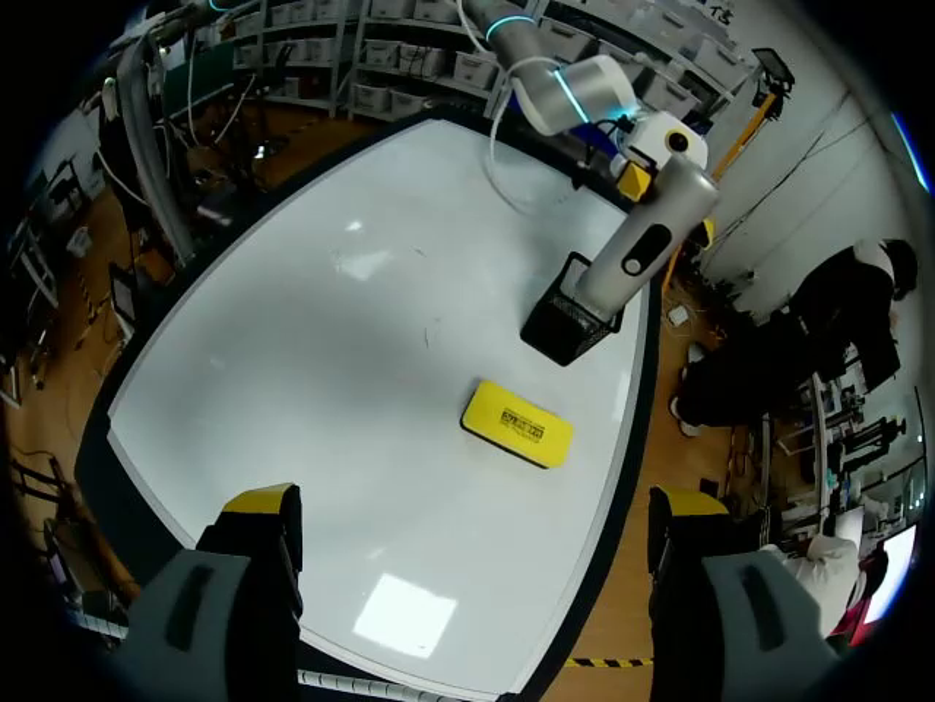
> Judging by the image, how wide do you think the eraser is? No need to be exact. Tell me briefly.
5 cm wide.
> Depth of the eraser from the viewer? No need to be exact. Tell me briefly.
The camera is 29 cm from the eraser.
